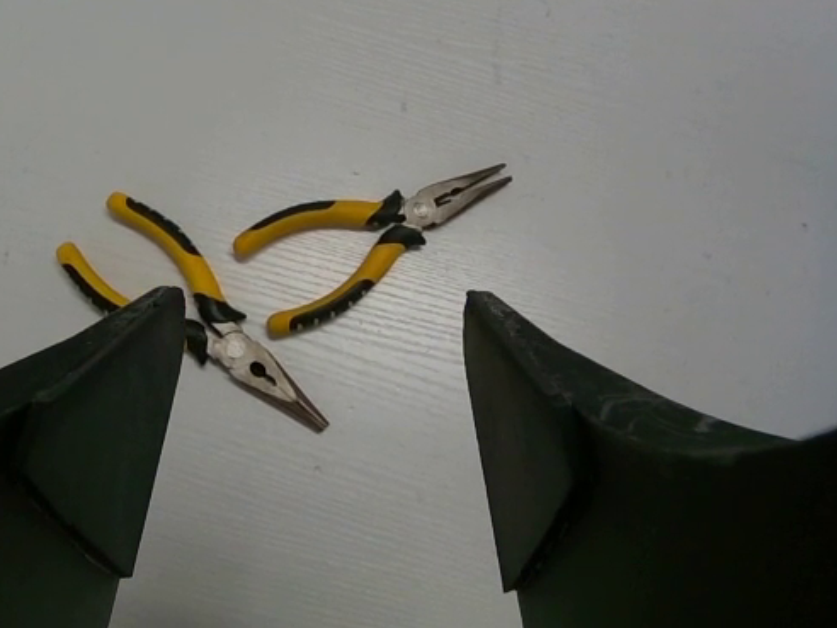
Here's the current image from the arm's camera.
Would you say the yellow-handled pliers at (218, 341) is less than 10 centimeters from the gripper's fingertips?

no

